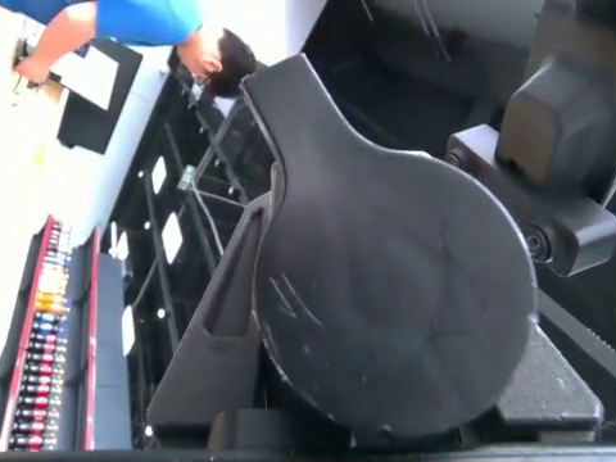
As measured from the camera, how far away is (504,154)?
212 mm

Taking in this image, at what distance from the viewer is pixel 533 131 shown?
0.191 metres

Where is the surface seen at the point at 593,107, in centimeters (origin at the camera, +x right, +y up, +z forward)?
(12.4, 5.4, 18.0)

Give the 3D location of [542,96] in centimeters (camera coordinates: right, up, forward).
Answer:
(10.4, 5.9, 18.4)

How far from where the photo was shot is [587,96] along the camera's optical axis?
181 millimetres

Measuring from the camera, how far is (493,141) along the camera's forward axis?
0.223 metres

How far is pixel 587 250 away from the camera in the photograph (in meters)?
0.177

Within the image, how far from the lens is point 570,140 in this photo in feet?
0.592

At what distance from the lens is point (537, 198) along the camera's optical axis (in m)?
0.191

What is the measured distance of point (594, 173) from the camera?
0.194 metres

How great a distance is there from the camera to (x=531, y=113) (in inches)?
7.46
